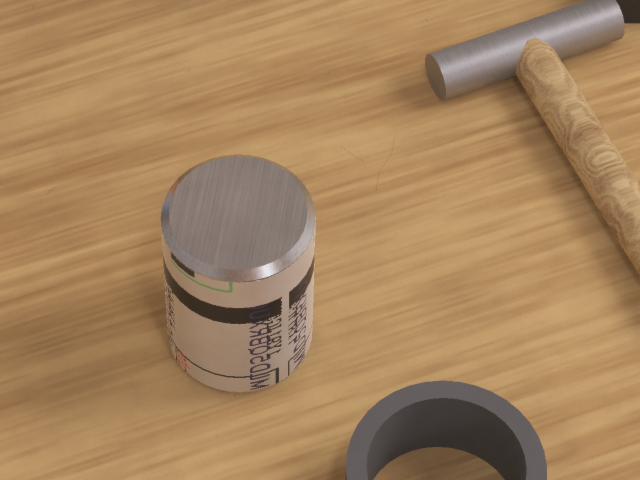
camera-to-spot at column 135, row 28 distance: 135 centimetres
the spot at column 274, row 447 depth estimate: 120 centimetres
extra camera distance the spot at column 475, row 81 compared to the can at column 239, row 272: 19 centimetres
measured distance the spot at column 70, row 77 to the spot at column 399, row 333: 24 centimetres
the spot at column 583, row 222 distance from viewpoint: 128 centimetres
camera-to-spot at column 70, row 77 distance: 133 centimetres
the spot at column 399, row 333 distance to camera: 124 centimetres
